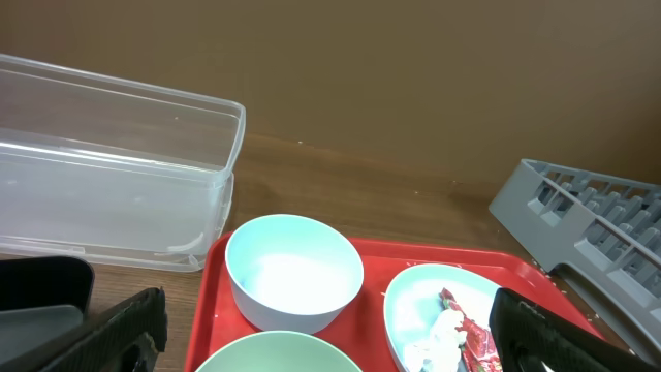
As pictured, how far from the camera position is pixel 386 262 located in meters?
0.387

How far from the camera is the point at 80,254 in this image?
289 millimetres

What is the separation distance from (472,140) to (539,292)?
13.06 inches

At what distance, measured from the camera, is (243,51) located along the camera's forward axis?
1.776ft

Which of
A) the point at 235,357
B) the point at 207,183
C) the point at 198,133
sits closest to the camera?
the point at 235,357

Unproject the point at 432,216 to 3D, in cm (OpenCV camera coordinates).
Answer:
(15.5, 4.5, 51.7)

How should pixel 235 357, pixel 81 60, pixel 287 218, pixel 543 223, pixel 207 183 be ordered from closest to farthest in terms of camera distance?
pixel 235 357, pixel 207 183, pixel 287 218, pixel 543 223, pixel 81 60

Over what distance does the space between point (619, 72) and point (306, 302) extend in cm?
70.7

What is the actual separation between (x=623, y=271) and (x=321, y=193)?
38.0 cm

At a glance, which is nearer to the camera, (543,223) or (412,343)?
(412,343)

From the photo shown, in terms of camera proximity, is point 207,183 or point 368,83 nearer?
point 207,183

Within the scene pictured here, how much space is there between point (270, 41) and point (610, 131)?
0.692 m

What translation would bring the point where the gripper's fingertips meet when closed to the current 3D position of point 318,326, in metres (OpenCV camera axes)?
(-0.009, 0.075, 0.166)

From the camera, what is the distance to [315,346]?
22.7 cm

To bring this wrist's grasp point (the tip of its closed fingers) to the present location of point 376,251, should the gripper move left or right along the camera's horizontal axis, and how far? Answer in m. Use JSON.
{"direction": "right", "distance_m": 0.053}

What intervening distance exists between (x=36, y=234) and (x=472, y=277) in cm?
42.8

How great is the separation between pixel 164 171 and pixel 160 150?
20.9cm

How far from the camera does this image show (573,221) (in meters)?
0.438

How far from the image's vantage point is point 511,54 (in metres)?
0.578

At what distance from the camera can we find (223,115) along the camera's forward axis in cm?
40.8

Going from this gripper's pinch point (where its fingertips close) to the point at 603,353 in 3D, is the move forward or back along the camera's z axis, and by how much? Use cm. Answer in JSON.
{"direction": "back", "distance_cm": 3.5}

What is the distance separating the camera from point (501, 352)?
89 millimetres

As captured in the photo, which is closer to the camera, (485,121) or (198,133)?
(198,133)

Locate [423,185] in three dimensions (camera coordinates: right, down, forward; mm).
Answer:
(167, -3, 605)

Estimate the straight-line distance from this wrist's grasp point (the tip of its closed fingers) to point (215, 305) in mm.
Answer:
220

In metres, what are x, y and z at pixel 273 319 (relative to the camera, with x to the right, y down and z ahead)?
(-0.043, 0.097, 0.246)

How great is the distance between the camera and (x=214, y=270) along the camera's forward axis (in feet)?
1.000
